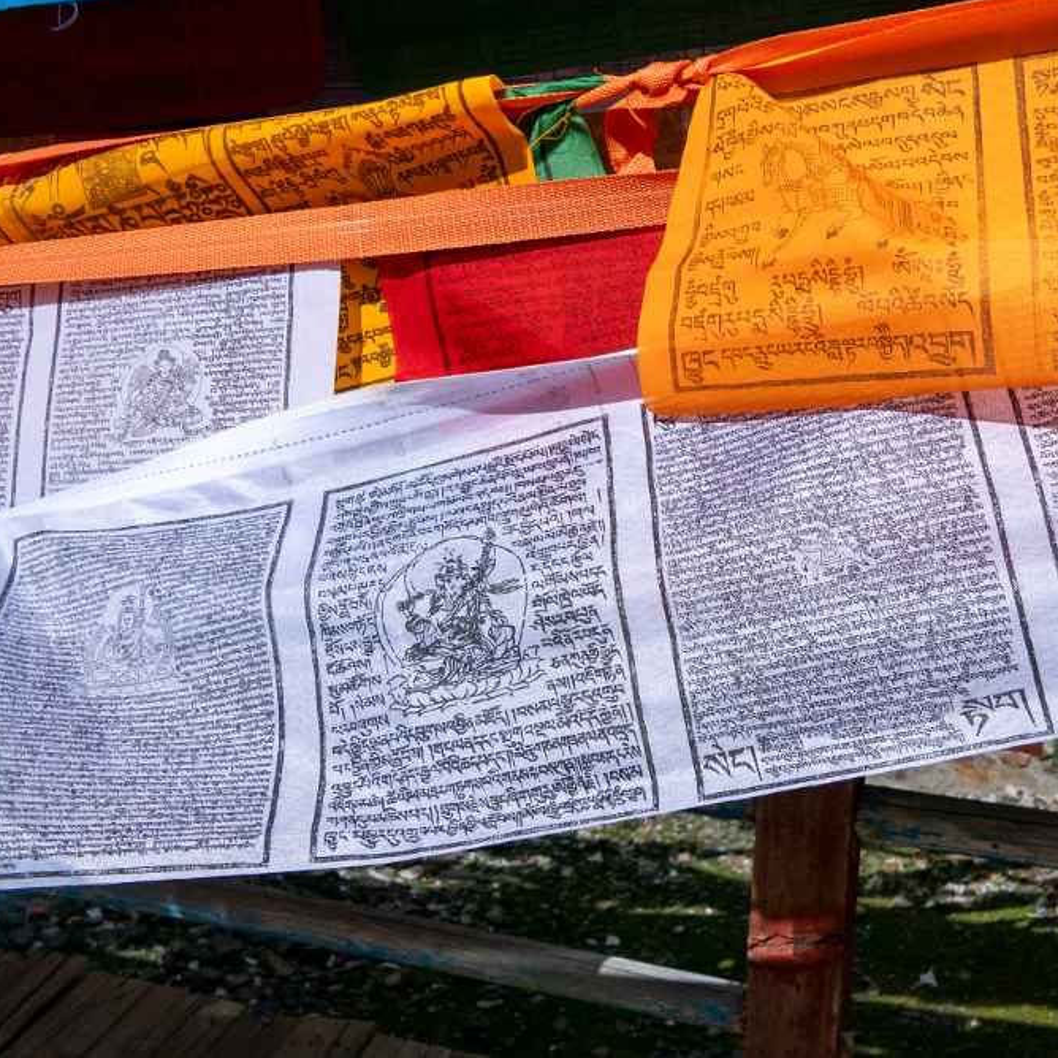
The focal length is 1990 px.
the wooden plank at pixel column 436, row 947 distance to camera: 205.6 centimeters.
